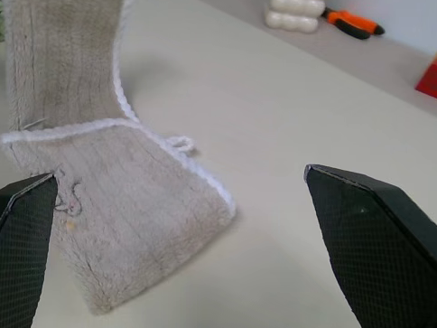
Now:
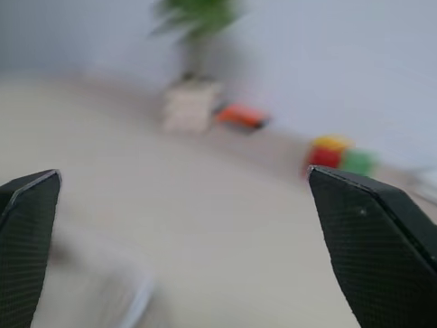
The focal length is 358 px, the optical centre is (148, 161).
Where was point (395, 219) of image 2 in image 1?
on the gripper
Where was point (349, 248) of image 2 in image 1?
on the gripper
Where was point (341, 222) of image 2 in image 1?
on the gripper
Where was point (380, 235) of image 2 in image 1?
on the gripper
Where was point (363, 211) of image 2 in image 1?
on the gripper
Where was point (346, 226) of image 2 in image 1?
on the gripper
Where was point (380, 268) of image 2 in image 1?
on the gripper
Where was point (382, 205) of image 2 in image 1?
on the gripper
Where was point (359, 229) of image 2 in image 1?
on the gripper
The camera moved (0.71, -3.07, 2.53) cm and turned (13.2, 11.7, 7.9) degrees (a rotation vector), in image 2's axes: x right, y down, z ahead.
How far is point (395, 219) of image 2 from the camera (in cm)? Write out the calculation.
Same point in image 1: it moves with the camera, so can't triangulate
Estimated depth ≈ 6.7 cm
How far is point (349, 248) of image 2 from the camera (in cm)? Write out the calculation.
Same point in image 1: it moves with the camera, so can't triangulate
Estimated depth ≈ 8.0 cm
